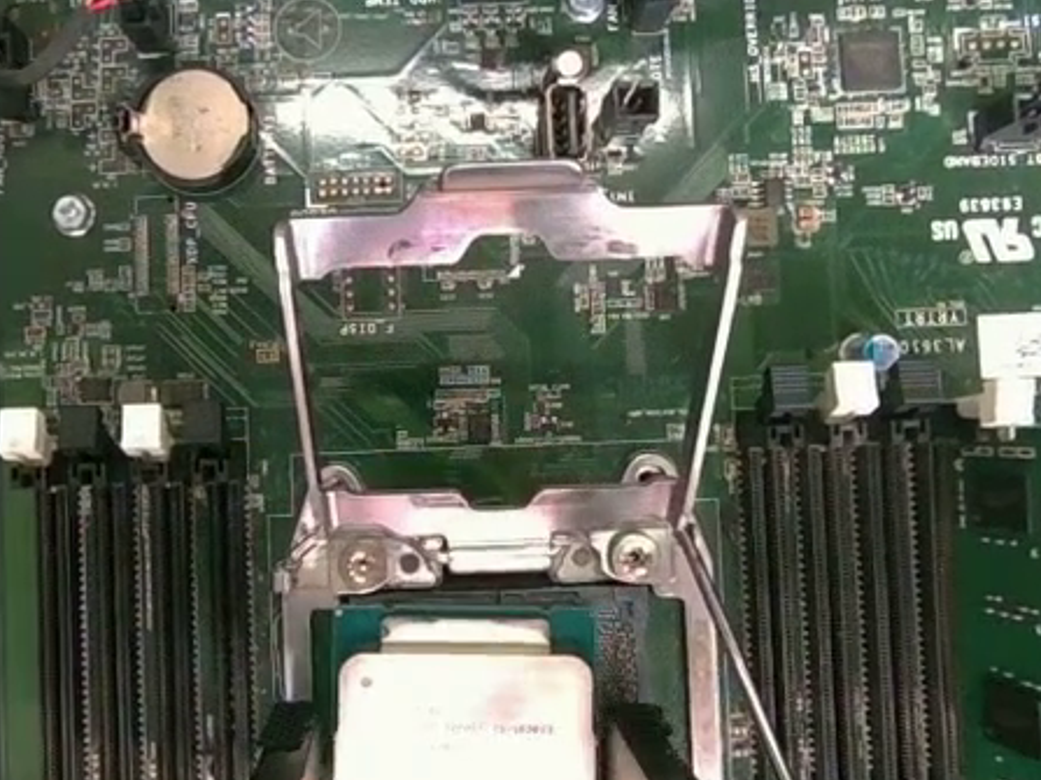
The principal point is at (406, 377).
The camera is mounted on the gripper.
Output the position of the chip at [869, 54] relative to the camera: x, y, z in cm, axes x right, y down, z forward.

(8.4, -5.9, 16.6)

